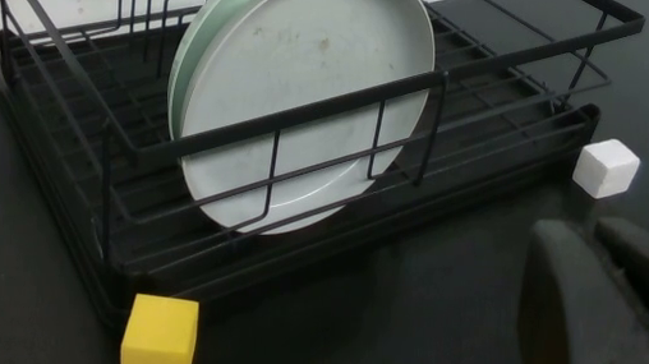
the small white block at (606, 167)_width (cm):
4.1
nearest pick (the small white block at (606, 167), the plate at (325, 33)):
plate
